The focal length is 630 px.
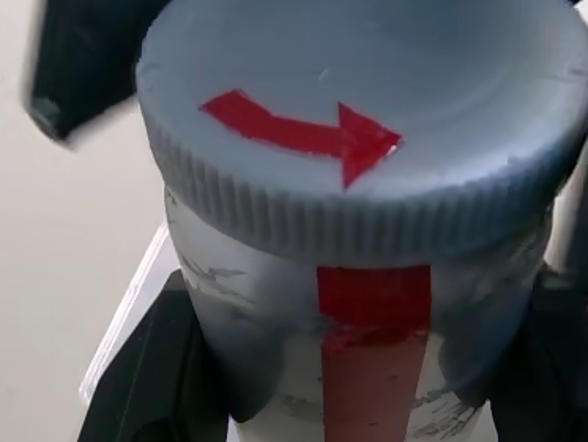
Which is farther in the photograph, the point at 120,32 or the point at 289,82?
the point at 120,32

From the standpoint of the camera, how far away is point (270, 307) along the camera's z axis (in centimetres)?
7.3

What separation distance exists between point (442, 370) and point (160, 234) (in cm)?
26.7

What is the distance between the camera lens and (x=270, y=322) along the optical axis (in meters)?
0.08

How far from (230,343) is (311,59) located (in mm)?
39

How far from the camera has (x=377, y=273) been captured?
0.218ft

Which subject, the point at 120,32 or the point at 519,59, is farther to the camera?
the point at 120,32

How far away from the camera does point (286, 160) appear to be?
0.06m

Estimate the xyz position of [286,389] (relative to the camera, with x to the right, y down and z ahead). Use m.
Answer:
(-0.001, 0.023, 0.086)

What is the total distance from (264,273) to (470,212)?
2.3cm

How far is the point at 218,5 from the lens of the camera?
0.08 metres

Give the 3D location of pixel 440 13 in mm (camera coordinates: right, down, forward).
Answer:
(18, -25, 77)

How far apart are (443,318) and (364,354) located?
0.035ft

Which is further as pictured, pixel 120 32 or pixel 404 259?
pixel 120 32

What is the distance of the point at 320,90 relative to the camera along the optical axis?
6.8cm

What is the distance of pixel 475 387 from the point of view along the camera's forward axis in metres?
0.09

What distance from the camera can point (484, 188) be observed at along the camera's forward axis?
0.197 feet

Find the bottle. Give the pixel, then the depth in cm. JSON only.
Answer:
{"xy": [363, 288], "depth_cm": 6.8}
